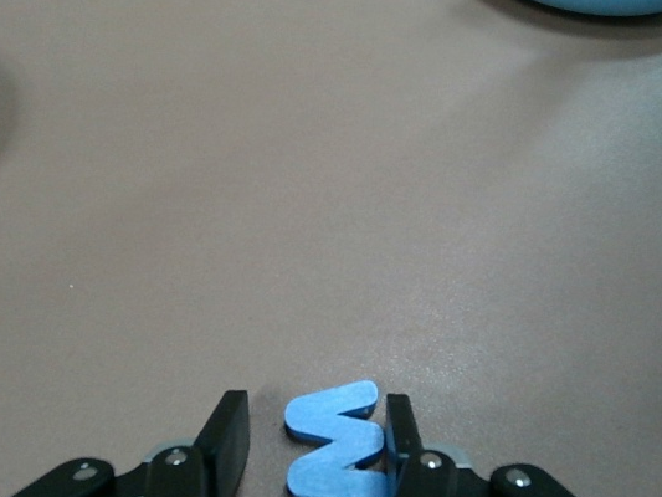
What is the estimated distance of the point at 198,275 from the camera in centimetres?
19.7

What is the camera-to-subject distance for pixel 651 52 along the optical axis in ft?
0.99

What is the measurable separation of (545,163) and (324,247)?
12.4 cm

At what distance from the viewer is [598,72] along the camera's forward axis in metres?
0.29

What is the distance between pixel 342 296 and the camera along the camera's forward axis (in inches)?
7.54

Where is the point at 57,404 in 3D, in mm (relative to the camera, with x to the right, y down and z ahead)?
(-93, 53, 165)

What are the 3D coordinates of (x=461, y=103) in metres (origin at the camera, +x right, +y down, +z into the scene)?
(0.074, -0.082, 0.269)

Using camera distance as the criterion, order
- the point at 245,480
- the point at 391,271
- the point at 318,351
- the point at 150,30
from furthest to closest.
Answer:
the point at 150,30
the point at 391,271
the point at 318,351
the point at 245,480

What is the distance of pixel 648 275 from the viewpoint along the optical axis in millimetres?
197

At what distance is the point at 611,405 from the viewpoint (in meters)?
0.16

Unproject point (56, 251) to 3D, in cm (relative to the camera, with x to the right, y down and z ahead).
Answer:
(-11.5, 0.1, 20.4)

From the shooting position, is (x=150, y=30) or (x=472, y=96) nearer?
(x=472, y=96)

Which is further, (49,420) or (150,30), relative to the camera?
(150,30)

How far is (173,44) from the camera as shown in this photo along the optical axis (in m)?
0.30

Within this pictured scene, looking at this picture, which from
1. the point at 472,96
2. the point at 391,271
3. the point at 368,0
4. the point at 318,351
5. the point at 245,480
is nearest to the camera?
the point at 245,480

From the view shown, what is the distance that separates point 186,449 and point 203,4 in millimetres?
313

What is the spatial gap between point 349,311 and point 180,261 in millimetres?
74

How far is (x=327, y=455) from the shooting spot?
14.8 centimetres

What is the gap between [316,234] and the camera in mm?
211

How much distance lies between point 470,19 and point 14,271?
0.31 m

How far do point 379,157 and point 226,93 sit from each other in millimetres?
98

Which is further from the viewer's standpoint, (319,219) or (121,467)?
(319,219)

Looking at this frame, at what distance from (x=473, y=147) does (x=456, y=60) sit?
0.266 feet
